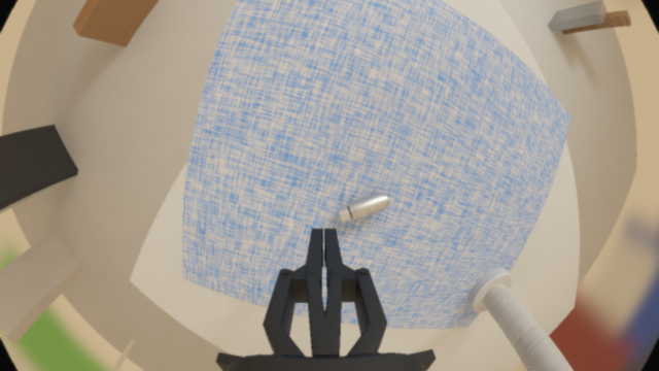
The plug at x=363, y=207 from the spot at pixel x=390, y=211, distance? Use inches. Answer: 1.7
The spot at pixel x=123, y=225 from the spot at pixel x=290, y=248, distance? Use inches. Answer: 66.4
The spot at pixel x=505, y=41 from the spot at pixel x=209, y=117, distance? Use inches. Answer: 14.8
